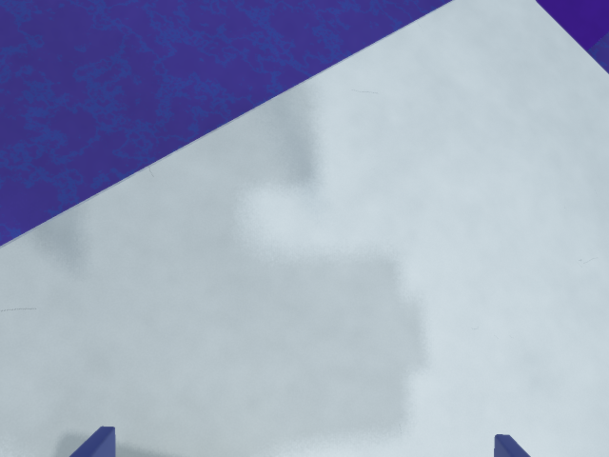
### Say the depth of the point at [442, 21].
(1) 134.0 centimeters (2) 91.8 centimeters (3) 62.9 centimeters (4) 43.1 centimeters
(4) 43.1 centimeters

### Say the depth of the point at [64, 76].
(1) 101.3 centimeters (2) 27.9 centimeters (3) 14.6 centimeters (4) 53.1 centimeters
(1) 101.3 centimeters

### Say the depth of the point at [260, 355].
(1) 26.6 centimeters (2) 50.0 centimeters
(1) 26.6 centimeters

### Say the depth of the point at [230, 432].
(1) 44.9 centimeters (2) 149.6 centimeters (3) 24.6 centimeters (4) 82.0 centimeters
(3) 24.6 centimeters

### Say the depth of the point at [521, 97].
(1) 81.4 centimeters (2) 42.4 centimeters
(2) 42.4 centimeters

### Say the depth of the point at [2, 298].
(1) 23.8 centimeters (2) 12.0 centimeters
(1) 23.8 centimeters

